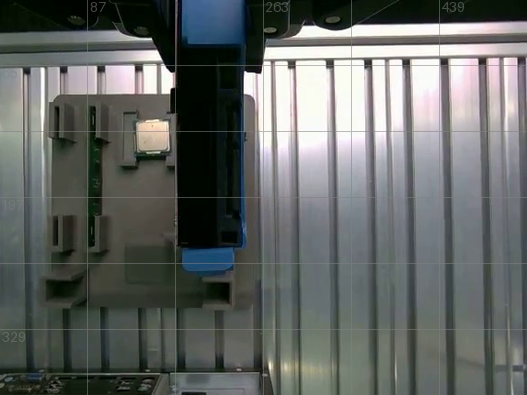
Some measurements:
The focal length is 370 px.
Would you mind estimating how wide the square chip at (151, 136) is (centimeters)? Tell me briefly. About 3.3 cm across.
